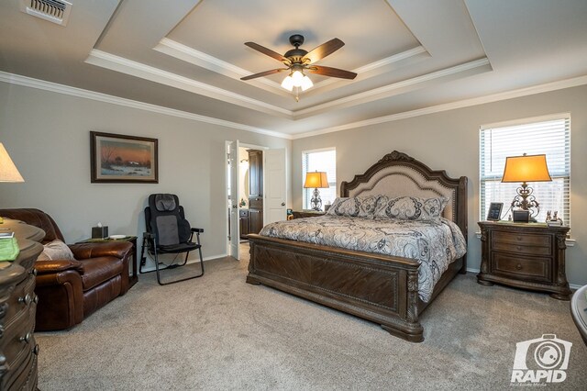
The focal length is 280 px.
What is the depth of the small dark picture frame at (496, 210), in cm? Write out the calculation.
Opposite edges: (496, 202), (493, 221)
True size ≈ 24.8 cm
Apparent size = sqrt((496 - 493)^2 + (221 - 202)^2) = 19 px
Depth = focal length * true size / apparent size = 280 * 24.8 / 19 = 365.5 cm
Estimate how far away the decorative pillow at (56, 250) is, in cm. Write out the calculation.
Opposite edges: (37, 259), (74, 258)
True size ≈ 35.0 cm
Apparent size = sqrt((74 - 37)^2 + (259 - 258)^2) = 37 px
Depth = focal length * true size / apparent size = 280 * 35.0 / 37 = 264.9 cm
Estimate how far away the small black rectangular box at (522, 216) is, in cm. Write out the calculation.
Opposite edges: (512, 216), (530, 216)
True size ≈ 22.2 cm
Apparent size = 530 - 512 = 18 px
Depth = focal length * true size / apparent size = 280 * 22.2 / 18 = 345.3 cm
